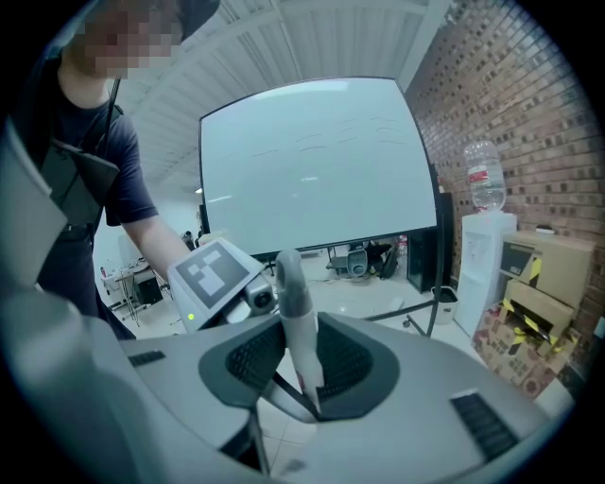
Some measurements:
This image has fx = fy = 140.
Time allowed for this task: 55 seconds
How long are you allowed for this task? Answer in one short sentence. You are allowed 55 seconds for this task.
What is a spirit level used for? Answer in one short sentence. A spirit level is used to check whether a surface is level or plumb.
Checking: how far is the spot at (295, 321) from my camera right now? The camera is 8.7 cm from the spot at (295, 321).
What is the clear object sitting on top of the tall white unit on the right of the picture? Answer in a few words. A large water bottle
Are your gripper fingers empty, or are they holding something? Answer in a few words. Holding something
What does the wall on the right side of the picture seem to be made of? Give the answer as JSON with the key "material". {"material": "brick"}
